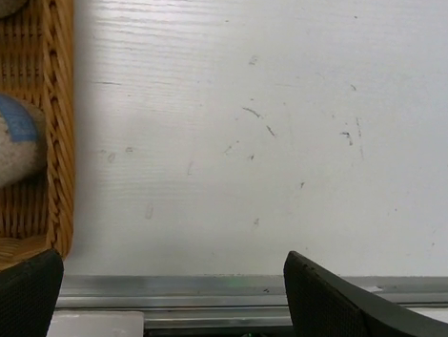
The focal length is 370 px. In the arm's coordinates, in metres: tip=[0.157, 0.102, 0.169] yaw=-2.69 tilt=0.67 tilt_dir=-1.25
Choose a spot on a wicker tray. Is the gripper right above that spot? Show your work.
Wicker tray: pixel (19, 55)
Going straight down, the gripper lands at: (159, 194)
Gap right in the picture ≈ -0.100 m
Gap up in the picture ≈ 0.103 m
Picture right, in the arm's axes = (cos(yaw), sin(yaw)) = (cos(-2.69), sin(-2.69)) = (-0.900, -0.436)
Picture up, in the arm's axes = (-sin(yaw), cos(yaw)) = (0.436, -0.900)
Move = gap right × picture right + gap up × picture up = -0.100 × (-0.900, -0.436) + 0.103 × (0.436, -0.900) = (0.135, -0.049) m
Goal = tip + move = (0.157, 0.102) + (0.135, -0.049) = (0.292, 0.053) m
Distance to move = √(0.135² + (-0.049)²) = 0.144 m
Lined up (within 0.02 m)? 0.144 ≥ 0.02, so no
